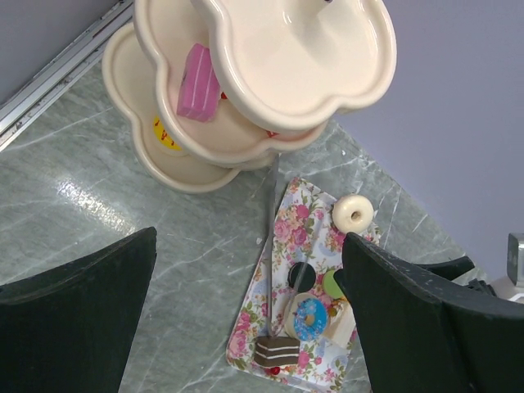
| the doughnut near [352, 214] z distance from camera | 55.3 centimetres |
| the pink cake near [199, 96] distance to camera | 30.4 centimetres |
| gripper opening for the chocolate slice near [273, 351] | 3.7 centimetres |
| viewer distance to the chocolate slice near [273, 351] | 44.5 centimetres |
